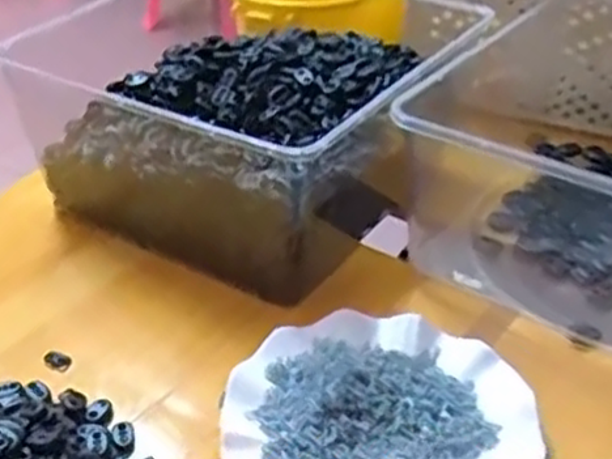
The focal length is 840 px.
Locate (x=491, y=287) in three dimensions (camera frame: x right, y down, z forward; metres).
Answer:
(0.142, 0.045, 0.664)

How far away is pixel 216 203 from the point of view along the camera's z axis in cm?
60.0

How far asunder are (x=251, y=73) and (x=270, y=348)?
0.28 metres

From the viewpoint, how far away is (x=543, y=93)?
0.85m

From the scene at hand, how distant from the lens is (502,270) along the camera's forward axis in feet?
2.19

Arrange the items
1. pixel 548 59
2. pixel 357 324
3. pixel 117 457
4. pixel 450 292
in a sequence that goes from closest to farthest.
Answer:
pixel 117 457 < pixel 357 324 < pixel 450 292 < pixel 548 59

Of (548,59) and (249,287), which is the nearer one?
(249,287)

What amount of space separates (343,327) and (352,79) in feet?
0.75

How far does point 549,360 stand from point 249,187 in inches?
9.44

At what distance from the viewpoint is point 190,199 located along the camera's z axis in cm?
61.0

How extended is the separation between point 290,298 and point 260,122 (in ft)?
0.53

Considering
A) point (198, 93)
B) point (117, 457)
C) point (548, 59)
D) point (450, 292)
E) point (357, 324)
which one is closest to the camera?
point (117, 457)

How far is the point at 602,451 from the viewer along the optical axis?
0.56m

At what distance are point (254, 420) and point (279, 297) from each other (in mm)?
139

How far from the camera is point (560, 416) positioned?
1.886ft

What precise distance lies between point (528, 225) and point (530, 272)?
0.07 meters

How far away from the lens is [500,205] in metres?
0.75

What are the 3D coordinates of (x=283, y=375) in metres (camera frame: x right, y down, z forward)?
(-0.015, 0.093, 0.534)

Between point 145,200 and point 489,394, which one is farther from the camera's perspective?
point 145,200

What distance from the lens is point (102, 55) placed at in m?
2.44

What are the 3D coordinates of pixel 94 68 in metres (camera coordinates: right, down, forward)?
(-0.611, -0.465, 2.428)

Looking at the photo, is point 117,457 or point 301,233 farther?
point 301,233

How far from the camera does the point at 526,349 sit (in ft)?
1.98
